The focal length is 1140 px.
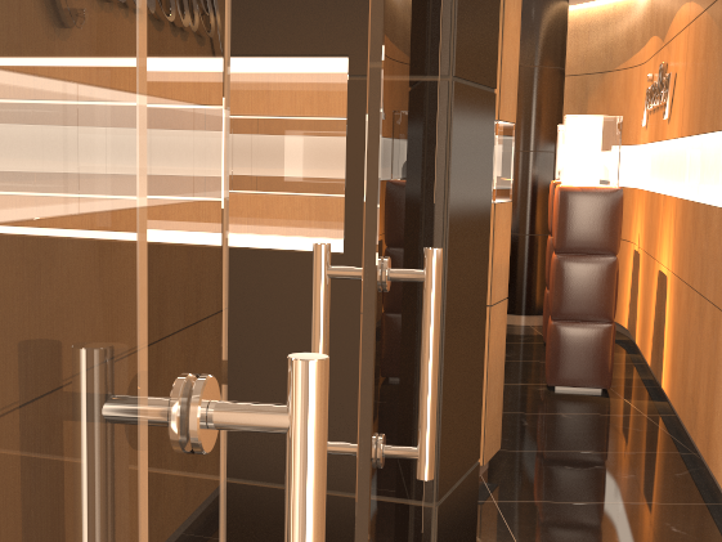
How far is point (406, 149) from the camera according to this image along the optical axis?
1.74 m

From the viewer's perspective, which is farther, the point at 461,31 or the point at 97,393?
the point at 461,31

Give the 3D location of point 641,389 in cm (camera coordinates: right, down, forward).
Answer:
(210, 89, 850)

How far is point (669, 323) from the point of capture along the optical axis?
7.82 meters

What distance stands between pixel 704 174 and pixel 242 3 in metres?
4.82

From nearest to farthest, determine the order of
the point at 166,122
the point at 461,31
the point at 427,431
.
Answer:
the point at 166,122, the point at 427,431, the point at 461,31

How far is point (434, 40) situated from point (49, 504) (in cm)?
178

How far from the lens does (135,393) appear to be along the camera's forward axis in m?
0.56

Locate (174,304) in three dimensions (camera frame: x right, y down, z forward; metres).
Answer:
(-0.10, 0.02, 0.62)

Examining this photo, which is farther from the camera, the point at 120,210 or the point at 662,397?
the point at 662,397

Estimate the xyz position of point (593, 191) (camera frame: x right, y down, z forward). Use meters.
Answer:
(1.66, -0.57, 8.16)

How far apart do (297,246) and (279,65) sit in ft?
1.24

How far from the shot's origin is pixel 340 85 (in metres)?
2.37

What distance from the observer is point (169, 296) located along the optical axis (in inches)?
24.1

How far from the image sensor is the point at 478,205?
2555 mm

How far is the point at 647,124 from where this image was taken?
10079 millimetres

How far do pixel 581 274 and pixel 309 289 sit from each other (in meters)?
6.04

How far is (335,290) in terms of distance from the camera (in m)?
2.40

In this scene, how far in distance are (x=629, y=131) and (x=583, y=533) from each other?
6750mm

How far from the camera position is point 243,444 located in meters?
2.50

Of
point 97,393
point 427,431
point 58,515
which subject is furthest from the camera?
point 427,431

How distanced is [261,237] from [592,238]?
6036 millimetres

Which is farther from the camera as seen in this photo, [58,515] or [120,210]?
[120,210]
